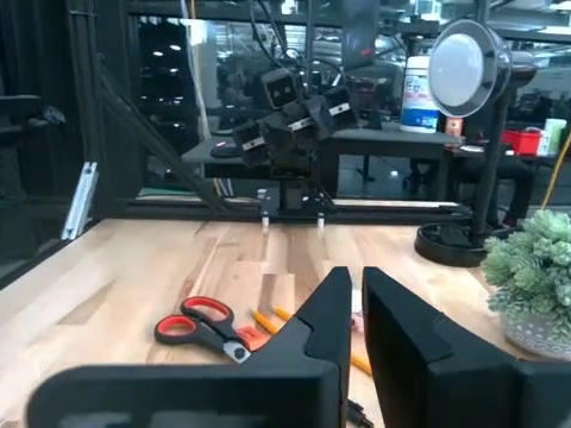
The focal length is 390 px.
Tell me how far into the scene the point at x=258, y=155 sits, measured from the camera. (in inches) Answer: 22.8 inches
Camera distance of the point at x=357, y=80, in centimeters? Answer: 125.0 centimeters
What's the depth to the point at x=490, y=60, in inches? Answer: 17.9 inches
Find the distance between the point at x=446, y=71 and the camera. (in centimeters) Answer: 52.0 centimeters
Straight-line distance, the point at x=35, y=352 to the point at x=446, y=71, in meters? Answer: 0.582 meters
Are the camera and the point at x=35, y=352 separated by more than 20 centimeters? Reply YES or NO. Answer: YES
